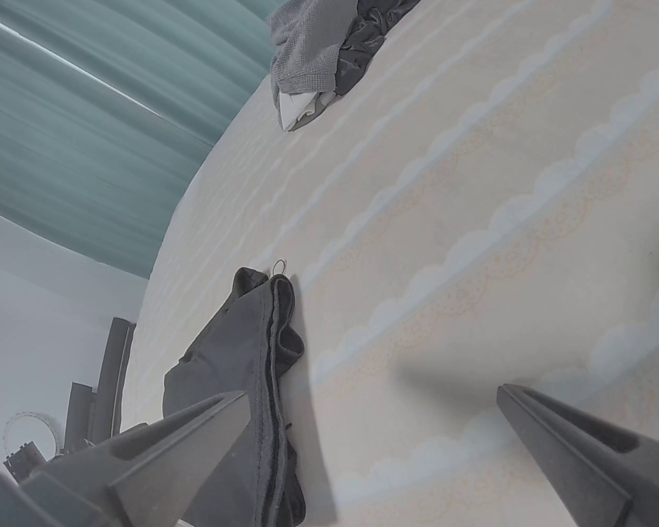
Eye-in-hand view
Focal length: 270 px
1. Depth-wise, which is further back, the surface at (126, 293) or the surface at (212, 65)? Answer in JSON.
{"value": "surface at (126, 293)"}
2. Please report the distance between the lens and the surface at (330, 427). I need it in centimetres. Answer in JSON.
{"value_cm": 15.1}
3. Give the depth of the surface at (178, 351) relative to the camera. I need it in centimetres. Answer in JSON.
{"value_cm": 44.9}
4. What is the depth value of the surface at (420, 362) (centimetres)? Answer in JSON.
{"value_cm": 12.3}
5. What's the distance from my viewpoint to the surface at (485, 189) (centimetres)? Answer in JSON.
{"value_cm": 12.8}
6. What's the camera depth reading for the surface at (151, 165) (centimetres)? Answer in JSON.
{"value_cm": 165.3}
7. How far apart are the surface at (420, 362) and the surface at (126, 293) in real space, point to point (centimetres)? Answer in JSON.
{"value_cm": 290.8}
